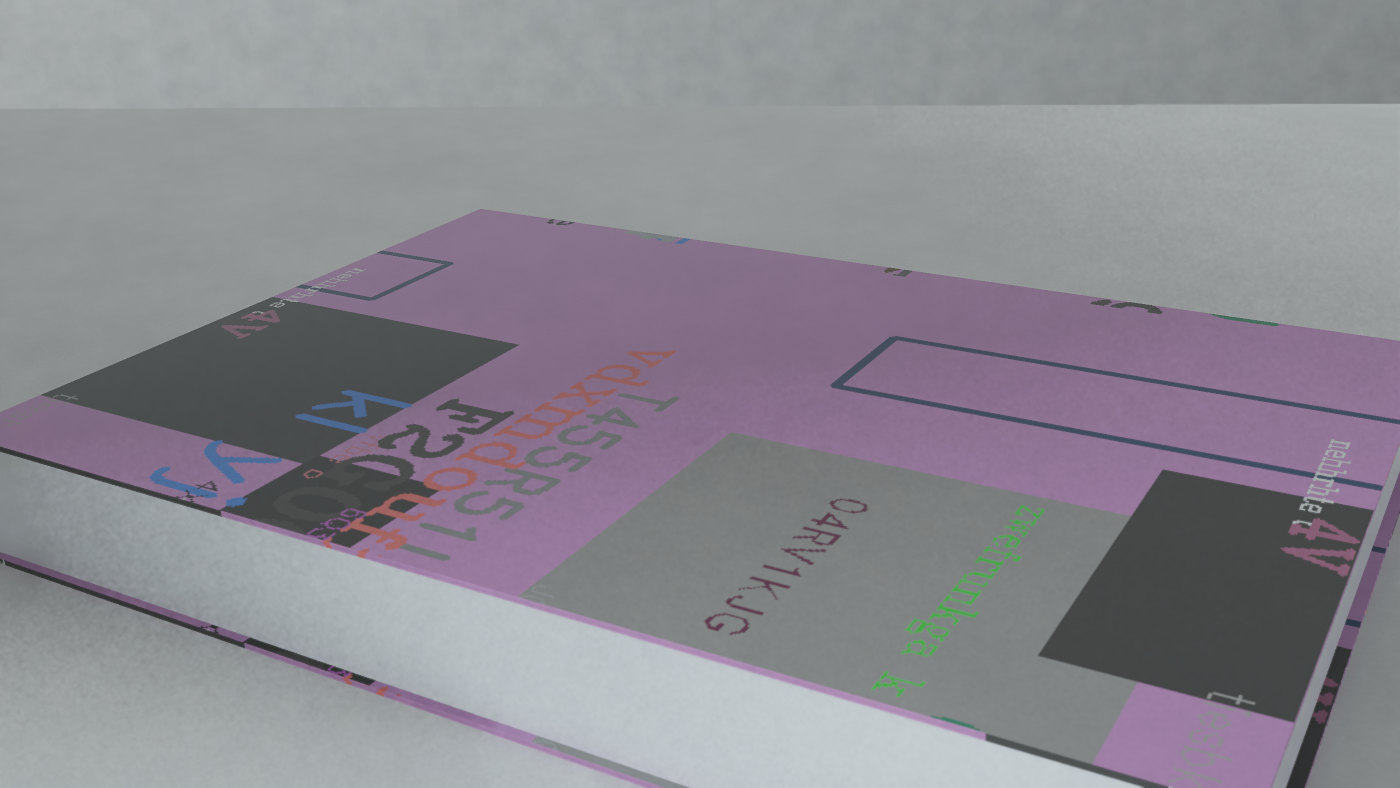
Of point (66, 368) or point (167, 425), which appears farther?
point (66, 368)

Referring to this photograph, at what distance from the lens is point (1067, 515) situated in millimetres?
204

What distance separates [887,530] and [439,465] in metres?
0.068

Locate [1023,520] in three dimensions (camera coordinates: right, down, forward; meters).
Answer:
(0.043, 0.017, 0.204)

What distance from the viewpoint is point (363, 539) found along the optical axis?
0.205 meters

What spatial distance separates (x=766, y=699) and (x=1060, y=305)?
0.128m

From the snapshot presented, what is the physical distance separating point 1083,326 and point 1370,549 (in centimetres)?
6.1

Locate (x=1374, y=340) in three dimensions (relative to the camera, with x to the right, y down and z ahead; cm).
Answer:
(11.4, -0.9, 25.8)

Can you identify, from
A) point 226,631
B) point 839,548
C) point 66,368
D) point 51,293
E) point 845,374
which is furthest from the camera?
point 51,293

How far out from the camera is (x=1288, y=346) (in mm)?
257

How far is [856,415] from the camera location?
0.237 metres

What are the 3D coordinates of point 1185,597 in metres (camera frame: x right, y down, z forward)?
(0.059, 0.025, 0.184)

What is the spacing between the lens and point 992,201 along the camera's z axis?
421 mm

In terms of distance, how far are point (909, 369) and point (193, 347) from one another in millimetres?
127

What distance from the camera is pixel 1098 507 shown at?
0.677ft

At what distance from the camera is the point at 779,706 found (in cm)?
17.6

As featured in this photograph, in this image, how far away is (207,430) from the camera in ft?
0.787

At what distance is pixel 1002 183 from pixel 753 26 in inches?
115.91

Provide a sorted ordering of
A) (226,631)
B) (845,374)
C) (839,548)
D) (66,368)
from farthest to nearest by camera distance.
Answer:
(66,368), (845,374), (226,631), (839,548)

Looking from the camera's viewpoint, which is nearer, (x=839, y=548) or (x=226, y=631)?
(x=839, y=548)

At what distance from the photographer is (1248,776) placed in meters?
0.153

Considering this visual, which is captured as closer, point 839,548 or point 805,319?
point 839,548

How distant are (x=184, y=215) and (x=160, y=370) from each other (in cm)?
18.6
